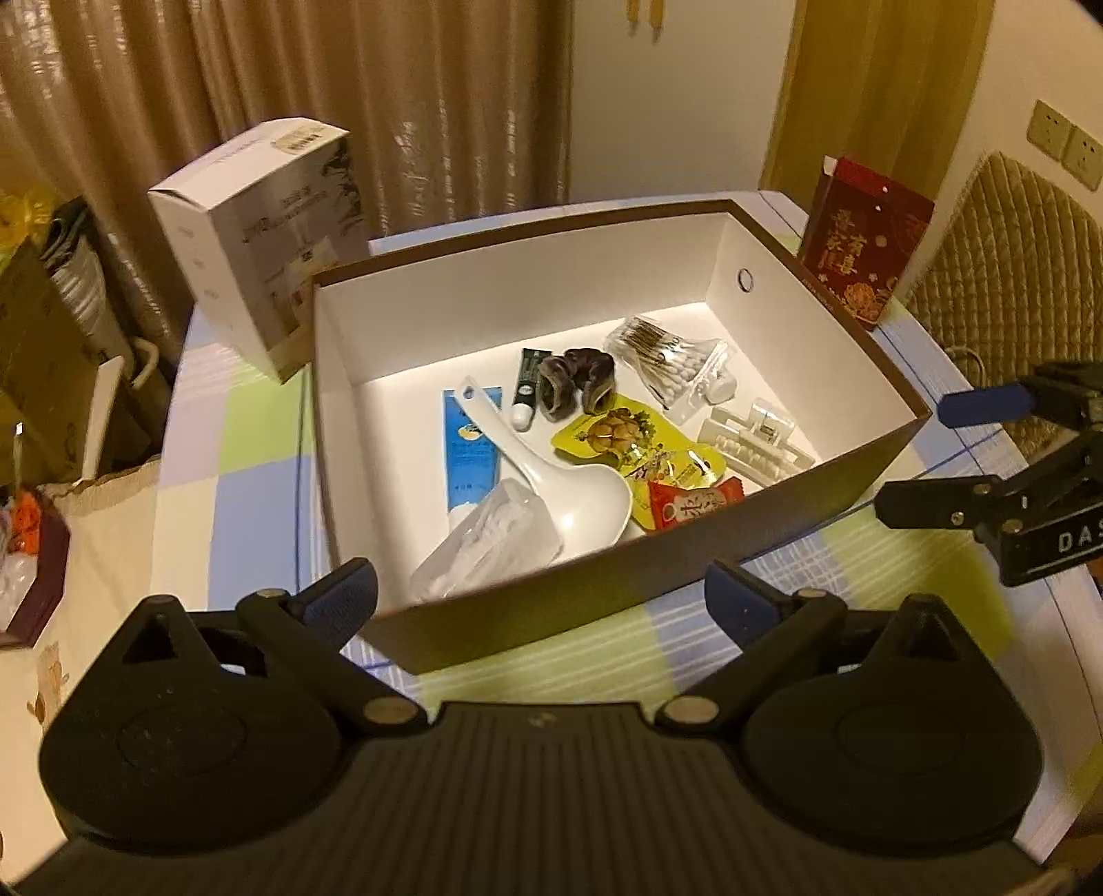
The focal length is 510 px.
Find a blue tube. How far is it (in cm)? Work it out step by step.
Location: (467, 452)
Opposite edges: (444, 451), (497, 449)
Apparent span = sqrt((497 - 444)^2 + (451 - 449)^2) = 53 px
Physical span ≈ 3.7 cm
Distance = focal length * physical span / apparent span = 510 * 3.7 / 53 = 35.6 cm
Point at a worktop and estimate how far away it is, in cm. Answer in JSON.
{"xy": [228, 442], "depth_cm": 37.5}
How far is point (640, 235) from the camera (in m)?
0.384
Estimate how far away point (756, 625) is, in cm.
10.0
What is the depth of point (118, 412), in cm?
90.6
